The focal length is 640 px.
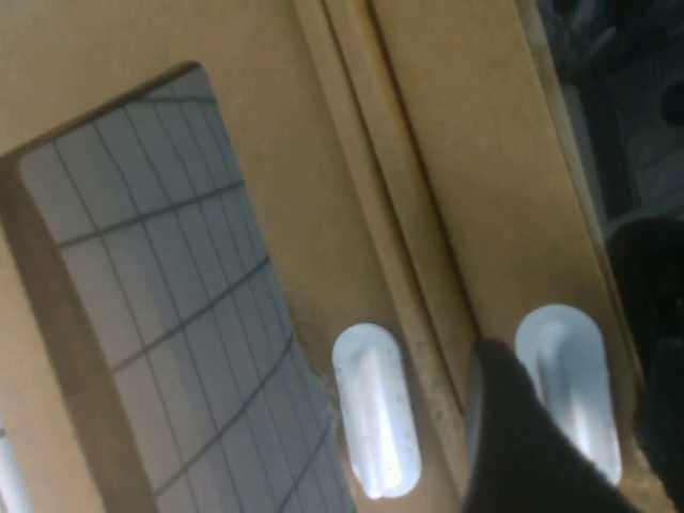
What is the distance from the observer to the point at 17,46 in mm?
165

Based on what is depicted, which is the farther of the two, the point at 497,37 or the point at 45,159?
the point at 45,159

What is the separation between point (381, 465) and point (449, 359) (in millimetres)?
30

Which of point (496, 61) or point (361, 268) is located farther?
point (361, 268)

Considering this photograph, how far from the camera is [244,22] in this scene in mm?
136

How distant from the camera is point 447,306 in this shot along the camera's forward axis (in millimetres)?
131

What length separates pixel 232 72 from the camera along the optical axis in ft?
0.461

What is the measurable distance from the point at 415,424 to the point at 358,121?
67 millimetres

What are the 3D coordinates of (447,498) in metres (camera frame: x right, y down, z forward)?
(0.025, 0.051, 0.142)

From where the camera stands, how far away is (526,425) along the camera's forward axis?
84 millimetres

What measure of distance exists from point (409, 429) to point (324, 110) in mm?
71

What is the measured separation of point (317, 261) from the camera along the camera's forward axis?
0.143 metres

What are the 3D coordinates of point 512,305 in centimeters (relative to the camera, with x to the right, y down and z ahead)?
(3.5, 0.8, 12.7)

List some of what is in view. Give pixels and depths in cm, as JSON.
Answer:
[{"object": "cardboard ridge", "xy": [429, 322], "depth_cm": 13.5}]

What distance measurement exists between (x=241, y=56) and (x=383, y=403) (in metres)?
0.081

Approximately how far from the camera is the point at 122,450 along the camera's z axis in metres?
0.188

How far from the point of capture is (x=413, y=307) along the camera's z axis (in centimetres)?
13.4

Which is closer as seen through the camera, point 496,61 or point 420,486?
point 496,61
